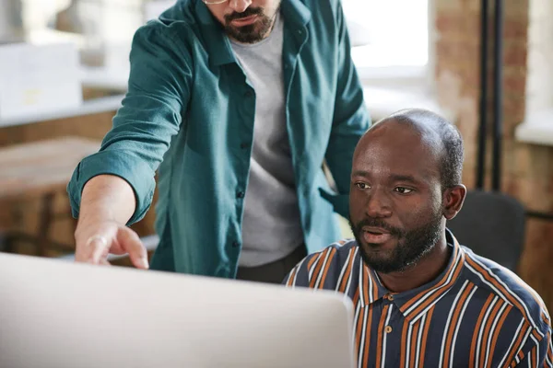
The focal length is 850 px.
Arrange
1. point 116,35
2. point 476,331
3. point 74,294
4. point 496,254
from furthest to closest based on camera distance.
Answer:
1. point 116,35
2. point 496,254
3. point 476,331
4. point 74,294

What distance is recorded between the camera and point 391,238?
1.30 m

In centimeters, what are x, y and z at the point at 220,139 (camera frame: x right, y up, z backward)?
(-11, 8, -162)

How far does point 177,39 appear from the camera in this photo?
152 centimetres

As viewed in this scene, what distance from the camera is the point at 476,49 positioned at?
2.98 metres

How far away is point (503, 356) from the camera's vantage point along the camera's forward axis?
1.25 m

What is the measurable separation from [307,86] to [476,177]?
145cm

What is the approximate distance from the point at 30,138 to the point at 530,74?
7.60 ft

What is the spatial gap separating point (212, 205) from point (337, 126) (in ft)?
1.11

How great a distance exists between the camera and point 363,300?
1396 mm

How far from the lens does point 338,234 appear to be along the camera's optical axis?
6.35ft

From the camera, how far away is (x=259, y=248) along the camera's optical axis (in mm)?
1742

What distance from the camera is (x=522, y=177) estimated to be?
3.00 m

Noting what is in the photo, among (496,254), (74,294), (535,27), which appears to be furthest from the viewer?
(535,27)

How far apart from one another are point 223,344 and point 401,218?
1.78ft

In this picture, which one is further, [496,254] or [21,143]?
[21,143]

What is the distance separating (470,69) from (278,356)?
237cm

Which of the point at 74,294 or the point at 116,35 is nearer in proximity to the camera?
the point at 74,294

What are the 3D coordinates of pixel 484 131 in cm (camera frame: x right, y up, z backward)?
(71, 18, -290)

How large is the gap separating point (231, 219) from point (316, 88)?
315 mm

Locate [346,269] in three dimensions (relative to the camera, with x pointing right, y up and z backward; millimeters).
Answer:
(121, -149, -1489)

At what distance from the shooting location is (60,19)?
3617 mm

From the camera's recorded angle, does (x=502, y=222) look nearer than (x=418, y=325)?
No
